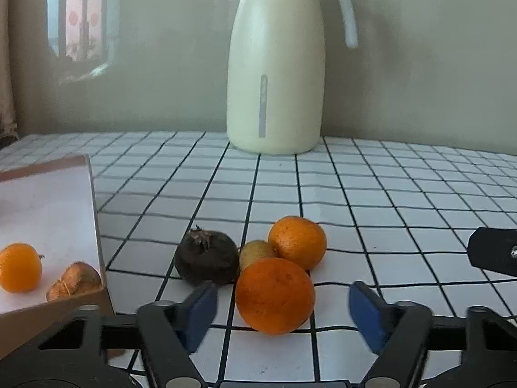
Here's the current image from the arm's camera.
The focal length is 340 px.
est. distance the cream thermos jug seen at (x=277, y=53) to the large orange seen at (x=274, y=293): 32 cm.
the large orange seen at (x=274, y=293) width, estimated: 4 cm.
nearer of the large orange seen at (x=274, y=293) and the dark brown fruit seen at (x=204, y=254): The large orange.
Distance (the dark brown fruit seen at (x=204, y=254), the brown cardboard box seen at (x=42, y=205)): 20 cm.
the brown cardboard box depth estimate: 27 cm.
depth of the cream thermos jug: 38 cm.
